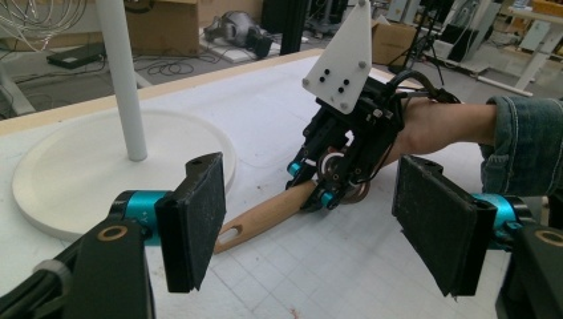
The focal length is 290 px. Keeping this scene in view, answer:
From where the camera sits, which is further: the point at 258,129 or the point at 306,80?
the point at 258,129

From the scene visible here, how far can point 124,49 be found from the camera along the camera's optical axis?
24.1cm

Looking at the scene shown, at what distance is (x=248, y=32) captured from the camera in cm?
250.0

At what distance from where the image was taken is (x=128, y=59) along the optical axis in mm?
247

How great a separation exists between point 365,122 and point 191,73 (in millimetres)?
2022

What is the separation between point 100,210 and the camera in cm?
24.8

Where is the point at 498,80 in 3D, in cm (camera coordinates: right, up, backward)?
(233.7, 84.7, -308.0)

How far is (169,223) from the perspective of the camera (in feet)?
0.23

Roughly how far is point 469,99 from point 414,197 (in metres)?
2.96

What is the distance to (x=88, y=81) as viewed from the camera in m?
1.74

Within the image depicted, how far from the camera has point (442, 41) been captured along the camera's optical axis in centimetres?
316.3

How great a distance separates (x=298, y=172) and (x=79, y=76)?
6.615 feet

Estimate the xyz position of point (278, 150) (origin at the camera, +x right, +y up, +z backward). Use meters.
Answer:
(-0.005, 0.011, -0.377)

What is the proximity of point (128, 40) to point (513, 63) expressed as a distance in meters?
4.65

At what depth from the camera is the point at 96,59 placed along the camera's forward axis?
1.98 metres

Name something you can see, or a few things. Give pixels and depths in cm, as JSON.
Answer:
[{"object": "handle", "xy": [266, 215], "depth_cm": 26.6}]

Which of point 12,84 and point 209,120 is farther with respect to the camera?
point 12,84

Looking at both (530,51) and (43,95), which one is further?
(530,51)
